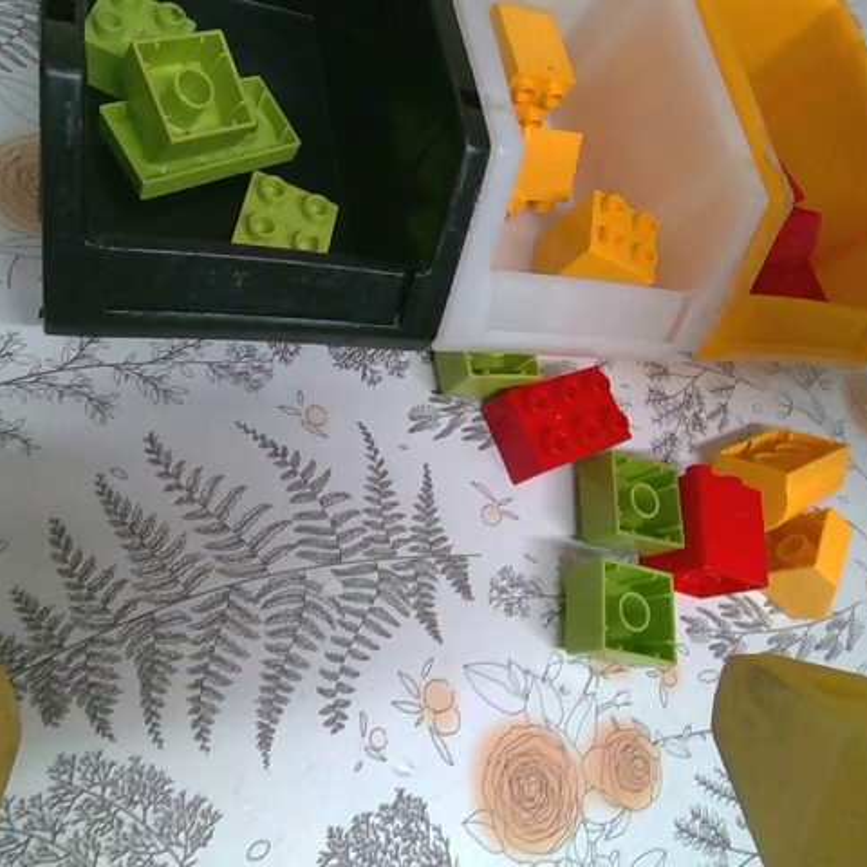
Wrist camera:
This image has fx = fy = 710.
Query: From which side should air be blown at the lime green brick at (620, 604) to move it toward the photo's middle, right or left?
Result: right
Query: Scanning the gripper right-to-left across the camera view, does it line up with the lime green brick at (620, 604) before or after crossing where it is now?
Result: before
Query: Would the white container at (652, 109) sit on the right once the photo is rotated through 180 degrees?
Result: no
